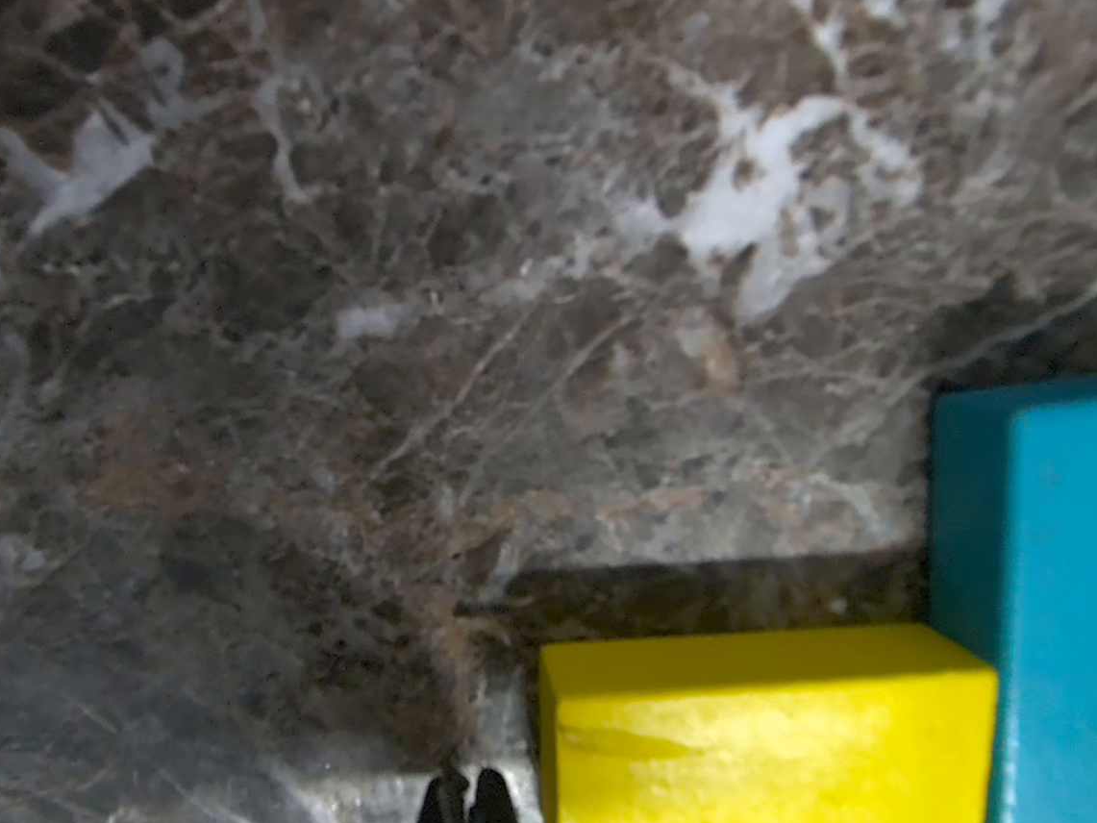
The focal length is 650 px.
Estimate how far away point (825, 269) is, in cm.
9.2
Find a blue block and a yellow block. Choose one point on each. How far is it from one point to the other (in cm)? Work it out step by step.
Blue block: at (1082, 477), depth ≈ 8.2 cm
Yellow block: at (768, 757), depth ≈ 8.8 cm
Gap across the image ≈ 5.2 cm
Depth gap = 8.8 − 8.2 = 0.6 cm
Straight-line distance = √(gap across the image² + depth gap²) = √(5.2² + 0.6²) = 5.2 cm
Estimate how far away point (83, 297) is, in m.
0.090
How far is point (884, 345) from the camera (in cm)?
9.4
